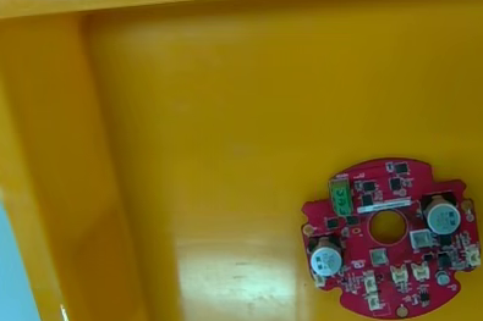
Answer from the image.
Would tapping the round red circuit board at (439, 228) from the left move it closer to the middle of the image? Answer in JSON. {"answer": "no"}
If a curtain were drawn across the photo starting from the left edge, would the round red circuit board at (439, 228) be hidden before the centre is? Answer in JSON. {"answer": "no"}
